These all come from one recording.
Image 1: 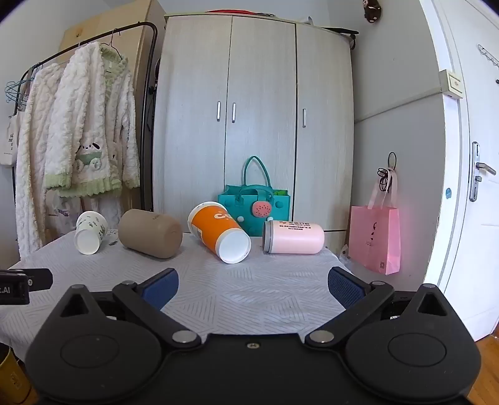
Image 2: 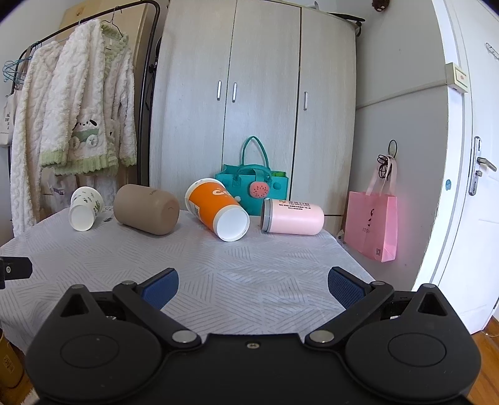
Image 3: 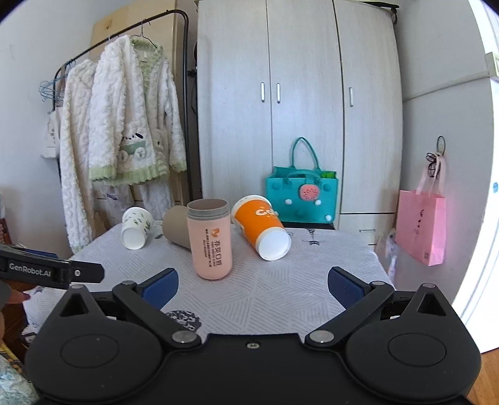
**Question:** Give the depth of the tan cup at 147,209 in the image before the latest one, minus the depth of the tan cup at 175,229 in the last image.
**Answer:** -6.9 cm

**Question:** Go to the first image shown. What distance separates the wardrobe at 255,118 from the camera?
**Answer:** 107.2 cm

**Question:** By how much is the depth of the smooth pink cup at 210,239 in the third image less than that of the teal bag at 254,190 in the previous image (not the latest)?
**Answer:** 60.6 cm

